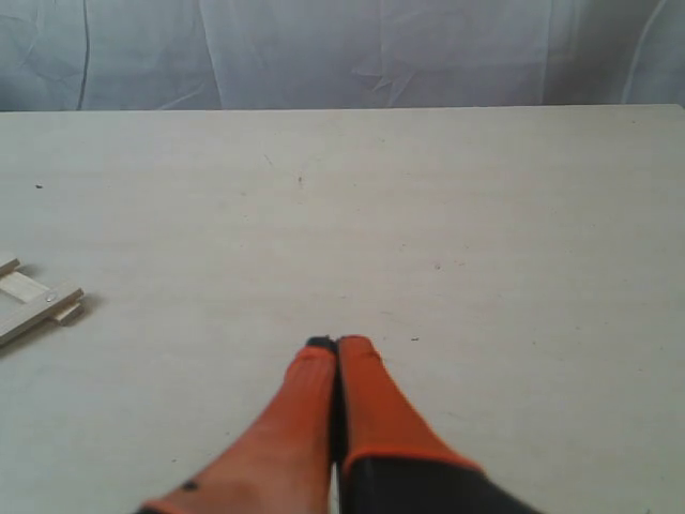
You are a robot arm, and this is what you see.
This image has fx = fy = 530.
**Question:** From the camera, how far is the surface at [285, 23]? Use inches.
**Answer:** 28.6

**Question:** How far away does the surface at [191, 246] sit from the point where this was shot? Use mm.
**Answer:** 447

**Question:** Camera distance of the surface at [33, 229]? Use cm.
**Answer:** 47.6

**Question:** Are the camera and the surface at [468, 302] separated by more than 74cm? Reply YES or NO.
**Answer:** NO.

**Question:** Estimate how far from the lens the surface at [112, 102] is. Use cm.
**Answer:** 82.7

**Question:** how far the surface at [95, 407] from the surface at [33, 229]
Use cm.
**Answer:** 23.0

